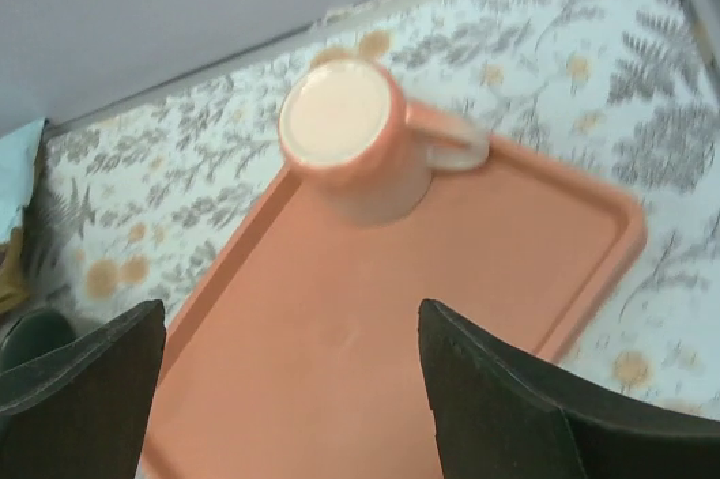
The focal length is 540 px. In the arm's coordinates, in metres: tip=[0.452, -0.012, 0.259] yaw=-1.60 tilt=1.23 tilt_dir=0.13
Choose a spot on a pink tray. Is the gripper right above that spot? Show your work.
Pink tray: at (289, 449)
Where the gripper would land: (445, 375)
Error right in the picture ≈ -0.111 m
Error up in the picture ≈ -0.047 m
Picture right, in the arm's axes = (cos(yaw), sin(yaw)) = (cos(-1.60), sin(-1.60)) = (-0.029, -1.000)
Picture up, in the arm's axes = (-sin(yaw), cos(yaw)) = (1.000, -0.029)
Move = error right × picture right + error up × picture up = -0.111 × (-0.029, -1.000) + (-0.047) × (1.000, -0.029) = (-0.044, 0.112) m
New position = tip + move = (0.452, -0.012) + (-0.044, 0.112) = (0.408, 0.100) m
Distance to move = √((-0.044)² + 0.112²) = 0.120 m
Lined up (within 0.02 m)? 0.120 ≥ 0.02, so no
